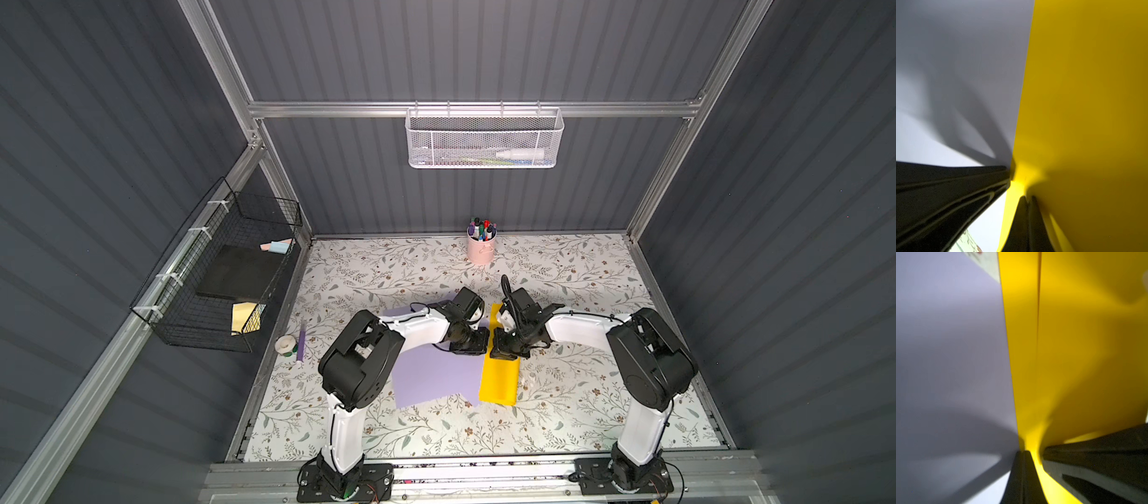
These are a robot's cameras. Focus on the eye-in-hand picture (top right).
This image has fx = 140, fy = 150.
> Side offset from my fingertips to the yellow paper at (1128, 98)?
Looks like 35 millimeters right.
